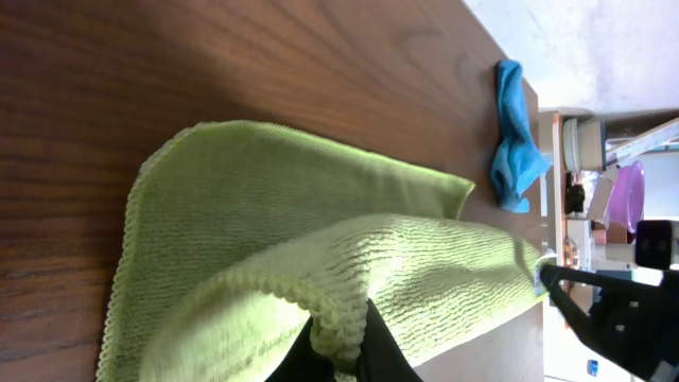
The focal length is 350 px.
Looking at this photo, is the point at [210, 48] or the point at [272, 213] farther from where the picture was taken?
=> The point at [272, 213].
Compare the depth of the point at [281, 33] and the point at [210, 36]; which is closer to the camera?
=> The point at [210, 36].
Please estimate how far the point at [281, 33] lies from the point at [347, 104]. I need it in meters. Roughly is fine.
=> Estimated: 0.06 m.
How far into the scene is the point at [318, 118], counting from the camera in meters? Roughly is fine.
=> Roughly 0.21 m from the viewpoint.
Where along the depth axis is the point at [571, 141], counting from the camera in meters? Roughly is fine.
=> It's 1.09 m away.
